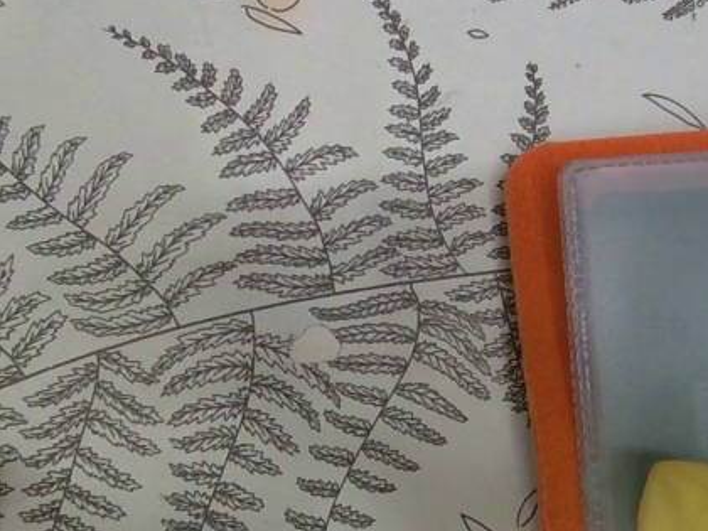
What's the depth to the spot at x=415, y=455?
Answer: 10.1 cm.
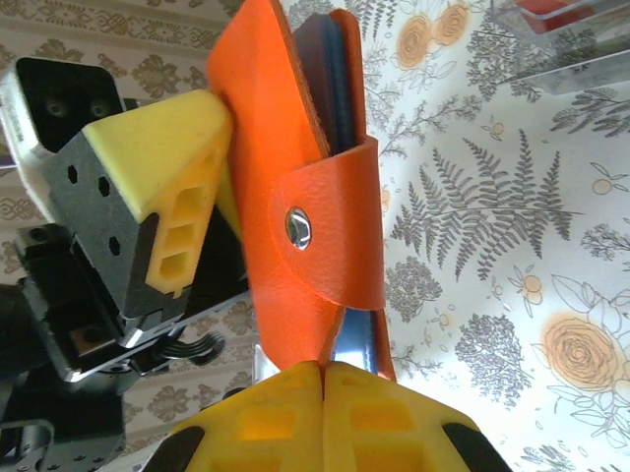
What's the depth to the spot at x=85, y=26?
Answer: 56.6 cm.
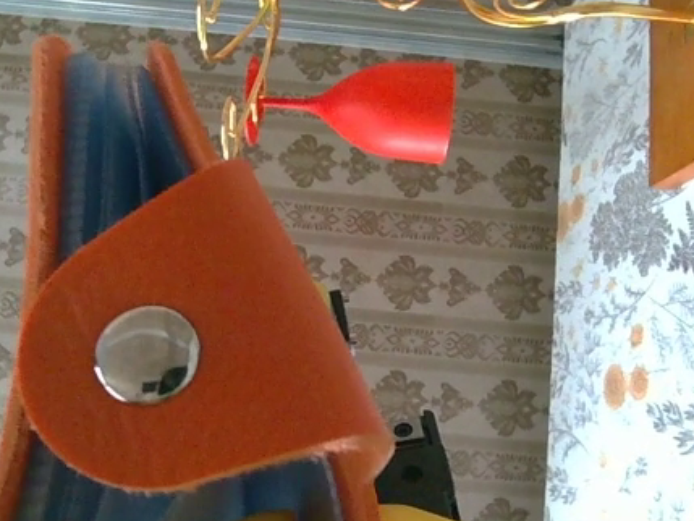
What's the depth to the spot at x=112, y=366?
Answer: 6.5 cm.
